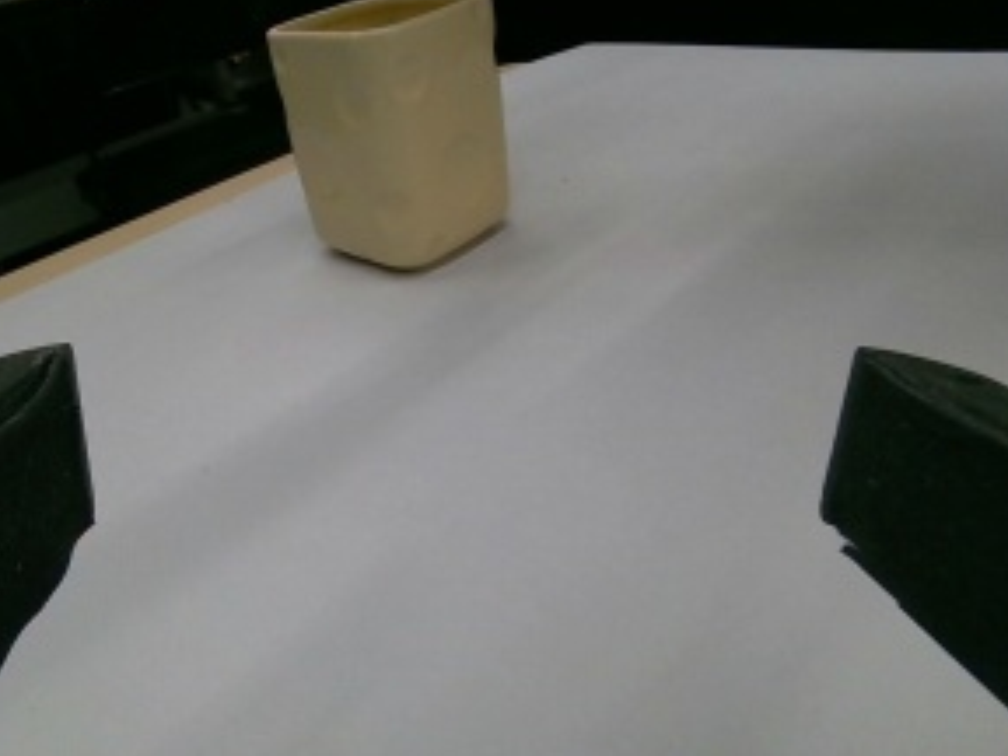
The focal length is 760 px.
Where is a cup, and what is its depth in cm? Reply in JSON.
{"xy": [383, 61], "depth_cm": 30.8}
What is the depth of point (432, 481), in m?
0.244
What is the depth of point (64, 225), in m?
1.658
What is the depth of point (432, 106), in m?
0.324
